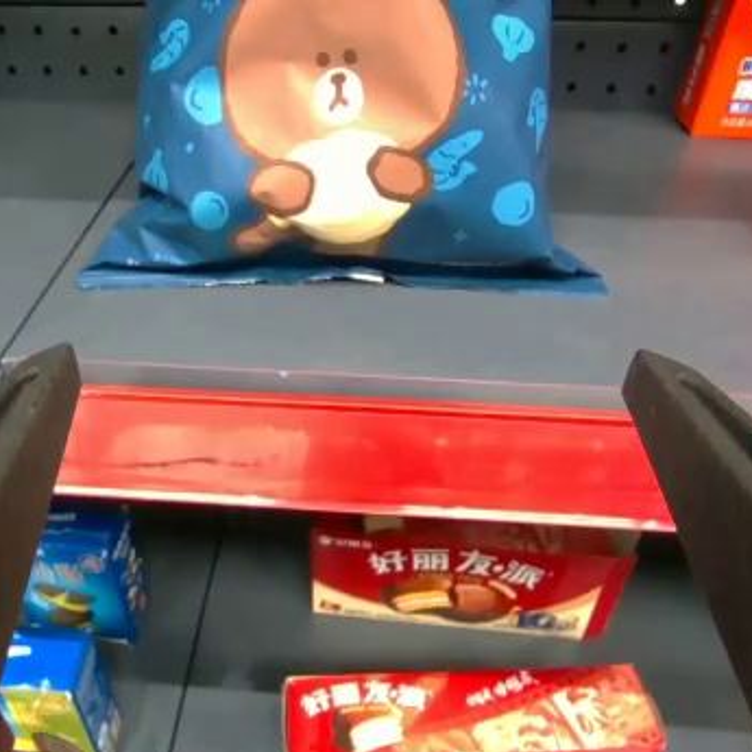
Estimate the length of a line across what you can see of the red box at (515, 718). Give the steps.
Physical size ≈ 24.9 cm
Edges: (286, 718), (659, 718)
Size in the image = 659 - 286 = 373 px
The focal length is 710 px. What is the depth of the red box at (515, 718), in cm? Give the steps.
Distance from the camera = focal length · physical size / size in the image = 710 · 24.9 / 373 = 47.4 cm
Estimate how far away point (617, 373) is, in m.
0.251
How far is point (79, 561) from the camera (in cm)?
54.6
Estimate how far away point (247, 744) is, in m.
0.554
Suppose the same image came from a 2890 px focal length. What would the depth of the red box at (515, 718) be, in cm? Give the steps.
Distance from the camera = focal length · physical size / size in the image = 2890 · 24.9 / 373 = 192.9 cm
